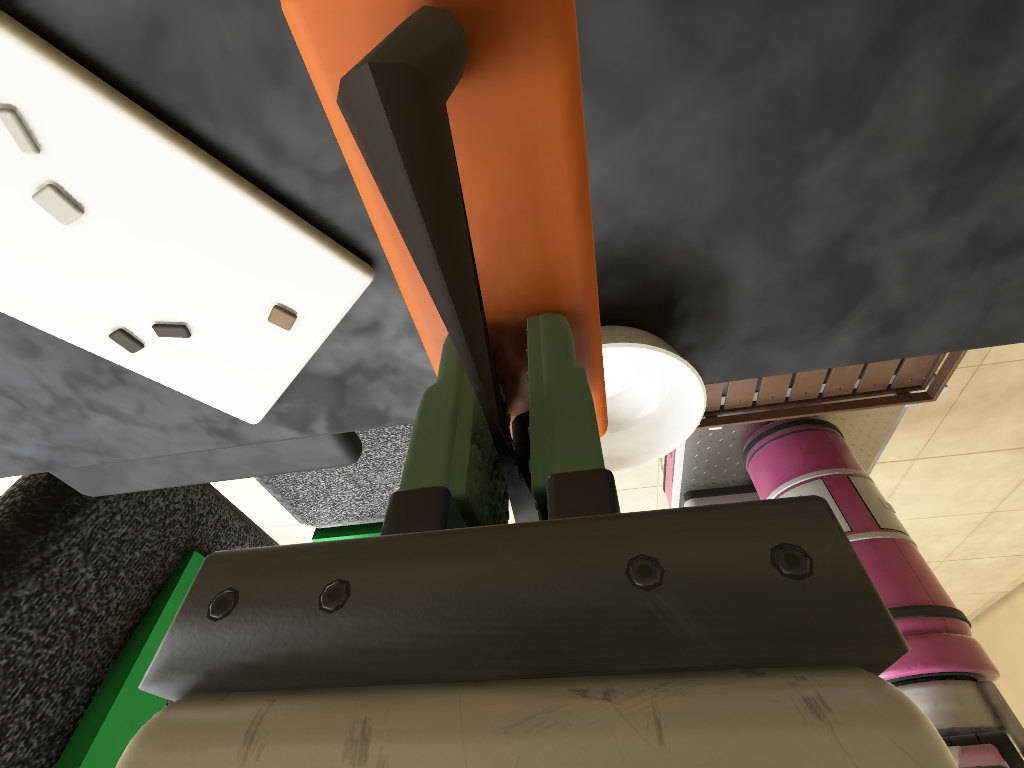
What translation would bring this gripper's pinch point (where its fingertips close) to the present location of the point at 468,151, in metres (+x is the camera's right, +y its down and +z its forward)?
(-0.010, -0.043, -0.041)

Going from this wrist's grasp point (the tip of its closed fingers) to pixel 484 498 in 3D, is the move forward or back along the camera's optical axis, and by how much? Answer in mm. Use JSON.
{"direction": "back", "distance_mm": 37}

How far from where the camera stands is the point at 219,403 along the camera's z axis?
35.4 centimetres

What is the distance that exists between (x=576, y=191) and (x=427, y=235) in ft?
0.162

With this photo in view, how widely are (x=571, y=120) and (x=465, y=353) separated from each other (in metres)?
0.051

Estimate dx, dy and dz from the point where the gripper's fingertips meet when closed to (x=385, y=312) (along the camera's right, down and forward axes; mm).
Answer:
(-88, -45, 179)

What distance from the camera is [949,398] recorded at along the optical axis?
141.3 centimetres

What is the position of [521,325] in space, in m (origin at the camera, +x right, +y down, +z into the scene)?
(0.002, -0.015, 0.120)

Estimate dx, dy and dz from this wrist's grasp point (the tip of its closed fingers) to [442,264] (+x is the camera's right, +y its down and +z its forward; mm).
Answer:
(-11, -13, -69)

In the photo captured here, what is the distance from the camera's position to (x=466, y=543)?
6.7 centimetres

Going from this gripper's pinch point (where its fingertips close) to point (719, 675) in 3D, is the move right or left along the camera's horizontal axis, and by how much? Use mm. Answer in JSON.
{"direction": "right", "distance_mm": 22}

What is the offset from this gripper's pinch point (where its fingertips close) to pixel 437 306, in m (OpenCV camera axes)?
(-0.013, -0.009, -0.062)

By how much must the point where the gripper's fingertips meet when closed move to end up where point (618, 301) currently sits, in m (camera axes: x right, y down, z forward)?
(0.069, -0.052, 0.172)

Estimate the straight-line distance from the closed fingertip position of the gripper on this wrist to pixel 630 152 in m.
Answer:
0.172

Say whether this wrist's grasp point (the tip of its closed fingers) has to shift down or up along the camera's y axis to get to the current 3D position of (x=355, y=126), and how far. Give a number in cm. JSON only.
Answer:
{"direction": "up", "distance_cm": 2.6}

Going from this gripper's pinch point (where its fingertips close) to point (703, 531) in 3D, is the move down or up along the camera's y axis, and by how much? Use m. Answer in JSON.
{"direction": "down", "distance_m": 0.023}

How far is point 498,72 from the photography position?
0.082 meters

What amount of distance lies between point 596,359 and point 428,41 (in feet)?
0.288

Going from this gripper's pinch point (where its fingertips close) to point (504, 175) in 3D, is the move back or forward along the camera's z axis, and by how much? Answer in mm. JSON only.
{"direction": "back", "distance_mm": 38}

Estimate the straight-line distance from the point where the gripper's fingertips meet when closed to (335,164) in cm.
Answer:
18.8
